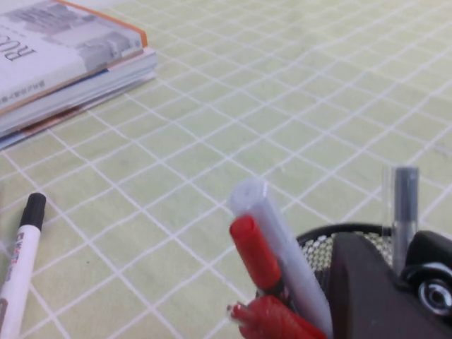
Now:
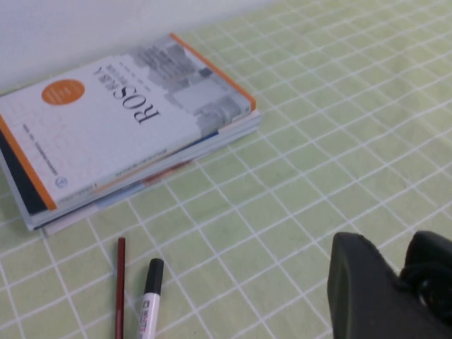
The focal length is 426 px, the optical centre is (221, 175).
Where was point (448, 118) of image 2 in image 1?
[348, 48]
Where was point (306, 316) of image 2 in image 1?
[225, 223]
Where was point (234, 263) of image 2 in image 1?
[136, 189]
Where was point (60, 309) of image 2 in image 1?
out of view
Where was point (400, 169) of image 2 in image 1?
[309, 89]
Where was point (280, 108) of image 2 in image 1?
[179, 59]
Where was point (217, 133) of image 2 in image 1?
[106, 70]
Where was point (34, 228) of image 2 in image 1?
out of view
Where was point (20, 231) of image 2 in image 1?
out of view
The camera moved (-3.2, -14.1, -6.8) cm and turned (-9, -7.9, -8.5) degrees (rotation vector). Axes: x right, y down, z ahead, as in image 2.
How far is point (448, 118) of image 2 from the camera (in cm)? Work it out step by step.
Match in image 1: (348, 48)
Lens distortion: small
Corrected for the turn = (348, 48) rotated by (9, 7.9, 8.5) degrees = (451, -11)
Disparity in y = -11 - 118 = -129 px
Pixels from centre = -11 - 175 = -186 px
Depth = (focal length * move down - pixels from centre * move ahead) / disparity = (426 * (-14.1) - (-186) * (-6.8)) / (-129) = (-6006.6 - 1264.8) / (-129) = -7271.4 / (-129) = 56.4 cm
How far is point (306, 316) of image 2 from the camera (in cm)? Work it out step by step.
Match in image 1: (225, 223)
Lens distortion: small
Corrected for the turn = (225, 223) rotated by (9, 7.9, 8.5) degrees = (282, 161)
Disparity in y = 161 - 316 = -155 px
Pixels from centre = 161 - 175 = -14 px
Depth = (focal length * move down - pixels from centre * move ahead) / disparity = (426 * (-14.1) - (-14) * (-6.8)) / (-155) = (-6006.6 - 95.2) / (-155) = -6101.8 / (-155) = 39.4 cm
